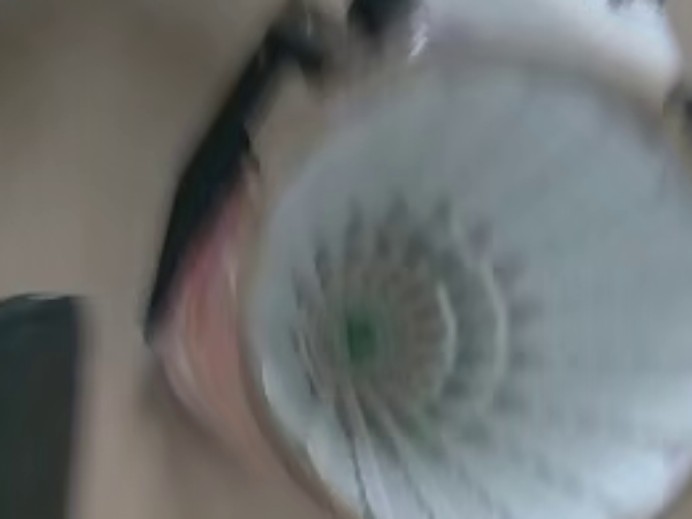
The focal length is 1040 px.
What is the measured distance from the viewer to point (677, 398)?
0.458ft

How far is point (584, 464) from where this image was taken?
0.14 m

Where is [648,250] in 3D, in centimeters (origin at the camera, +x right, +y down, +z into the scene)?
(4.2, -0.1, 14.4)

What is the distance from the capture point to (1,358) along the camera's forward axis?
77mm

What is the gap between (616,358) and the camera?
14.8cm

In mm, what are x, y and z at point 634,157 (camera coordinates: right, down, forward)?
(39, -14, 142)

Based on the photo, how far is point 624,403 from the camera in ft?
0.47

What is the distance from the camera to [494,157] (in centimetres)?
14.8

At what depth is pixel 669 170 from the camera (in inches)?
5.51

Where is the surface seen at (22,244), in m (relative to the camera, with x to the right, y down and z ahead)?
(-0.079, -0.004, 0.251)

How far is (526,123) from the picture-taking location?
143mm

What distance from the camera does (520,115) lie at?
143mm
